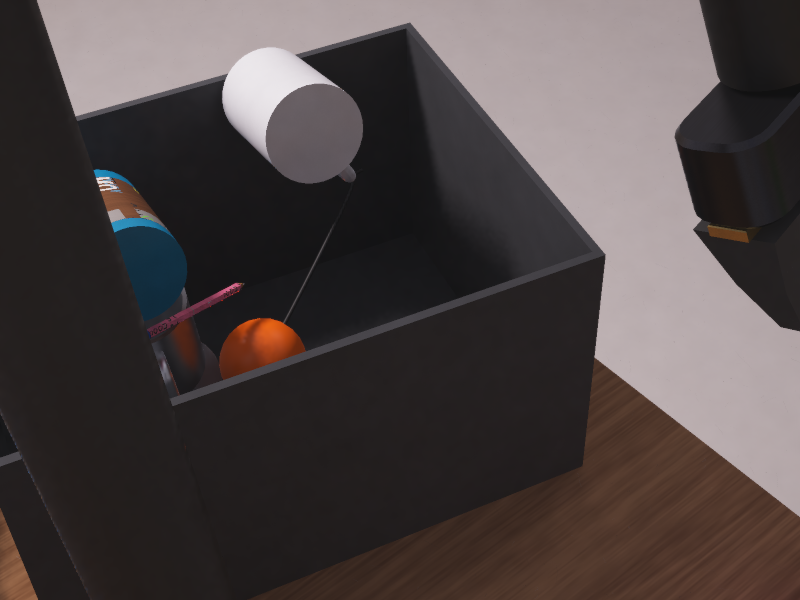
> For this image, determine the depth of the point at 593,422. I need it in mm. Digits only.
1030
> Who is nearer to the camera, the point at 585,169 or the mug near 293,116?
mug near 293,116
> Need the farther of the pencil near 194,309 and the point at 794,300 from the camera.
pencil near 194,309
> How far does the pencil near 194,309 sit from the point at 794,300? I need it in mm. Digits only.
467
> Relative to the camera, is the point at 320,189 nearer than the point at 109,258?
no
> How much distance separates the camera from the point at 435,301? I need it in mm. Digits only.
1125
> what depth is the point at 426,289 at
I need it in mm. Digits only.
1136
